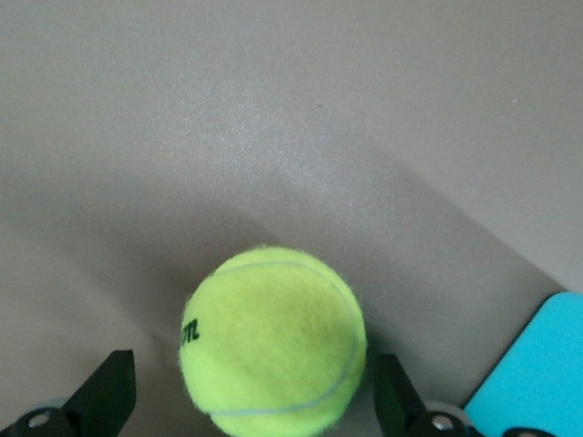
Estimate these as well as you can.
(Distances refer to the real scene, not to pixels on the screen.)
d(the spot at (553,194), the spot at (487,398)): 10 cm
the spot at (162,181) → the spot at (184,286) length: 5 cm
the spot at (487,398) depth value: 18 cm
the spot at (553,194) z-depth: 19 cm
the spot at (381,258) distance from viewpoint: 19 cm
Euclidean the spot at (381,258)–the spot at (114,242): 12 cm
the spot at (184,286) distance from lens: 18 cm
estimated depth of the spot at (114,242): 17 cm
